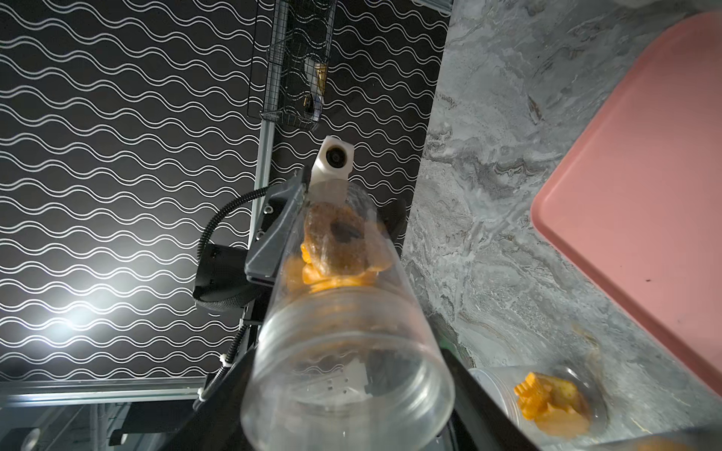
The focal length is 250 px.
[request] does the gripper need to shift left to line up with the pink tray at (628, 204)
[reply] Nope.
[request] By how much should the gripper move forward to bring its tips level with the pink tray? [centimetres]
[reply] About 17.3 cm.
